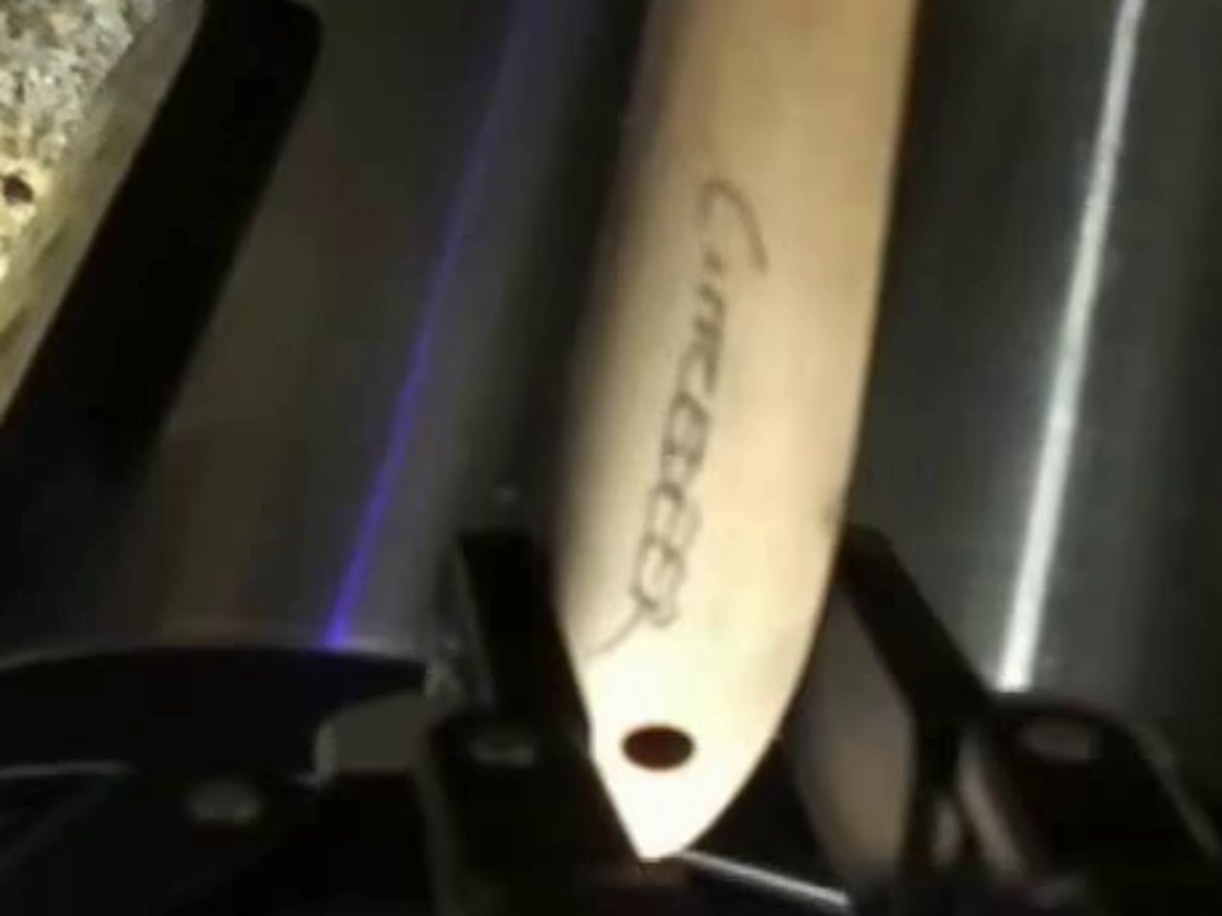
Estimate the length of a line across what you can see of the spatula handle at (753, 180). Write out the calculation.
Real span ≈ 2.1 cm
Edges: (625, 159), (890, 203)
Span in pixels = sqrt((890 - 625)^2 + (203 - 159)^2) = 269 px
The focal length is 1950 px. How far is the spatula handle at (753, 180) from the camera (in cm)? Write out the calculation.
Depth = focal length * real span / span in pixels = 1950 * 2.1 / 269 = 15.2 cm
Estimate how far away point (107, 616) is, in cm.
21.7
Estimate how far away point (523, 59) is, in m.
0.26
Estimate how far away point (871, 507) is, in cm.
21.2
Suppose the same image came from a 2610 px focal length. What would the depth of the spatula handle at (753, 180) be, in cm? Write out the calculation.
Depth = focal length * real span / span in pixels = 2610 * 2.1 / 269 = 20.4 cm
